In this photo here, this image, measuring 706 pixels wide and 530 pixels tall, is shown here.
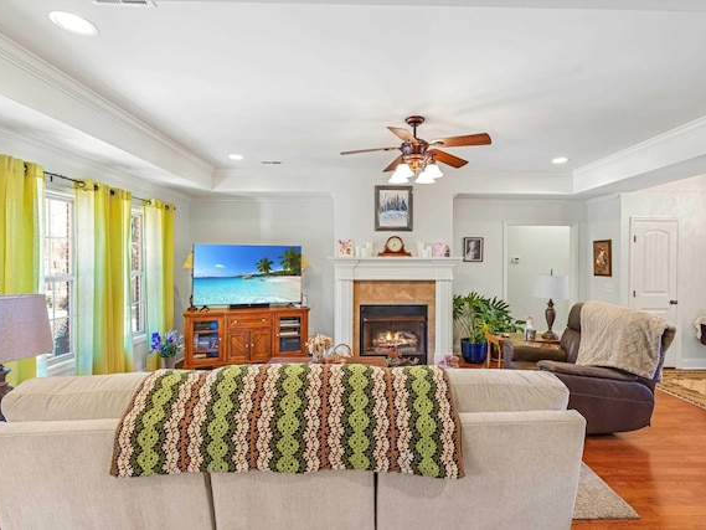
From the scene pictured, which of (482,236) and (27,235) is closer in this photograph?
(27,235)

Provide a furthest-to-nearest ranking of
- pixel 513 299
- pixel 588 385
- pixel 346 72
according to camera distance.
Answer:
pixel 513 299, pixel 588 385, pixel 346 72

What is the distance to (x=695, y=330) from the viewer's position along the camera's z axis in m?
4.76

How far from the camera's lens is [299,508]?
4.40ft

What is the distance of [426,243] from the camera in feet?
16.6

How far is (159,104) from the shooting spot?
9.56 feet

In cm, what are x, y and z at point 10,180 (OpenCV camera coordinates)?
(-227, -56, 268)

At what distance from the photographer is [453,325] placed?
549cm

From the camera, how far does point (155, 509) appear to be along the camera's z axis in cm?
133

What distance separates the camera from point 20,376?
2.71 meters

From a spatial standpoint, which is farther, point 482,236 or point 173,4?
point 482,236

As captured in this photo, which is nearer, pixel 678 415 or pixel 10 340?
pixel 10 340

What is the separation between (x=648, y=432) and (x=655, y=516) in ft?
4.13

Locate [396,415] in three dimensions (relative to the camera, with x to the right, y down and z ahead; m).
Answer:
(0.15, 0.51, 1.30)

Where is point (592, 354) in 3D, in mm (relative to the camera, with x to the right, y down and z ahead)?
(1976, 736, 3104)

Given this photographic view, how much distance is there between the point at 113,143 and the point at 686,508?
4494mm

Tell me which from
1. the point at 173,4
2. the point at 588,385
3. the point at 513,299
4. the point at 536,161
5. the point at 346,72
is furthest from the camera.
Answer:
the point at 513,299

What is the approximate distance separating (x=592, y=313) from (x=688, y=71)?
195 centimetres

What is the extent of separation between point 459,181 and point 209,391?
4.35 metres

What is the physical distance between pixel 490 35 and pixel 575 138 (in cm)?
210

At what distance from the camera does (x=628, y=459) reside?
103 inches

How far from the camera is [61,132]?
9.04ft

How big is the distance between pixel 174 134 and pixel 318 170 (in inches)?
70.1
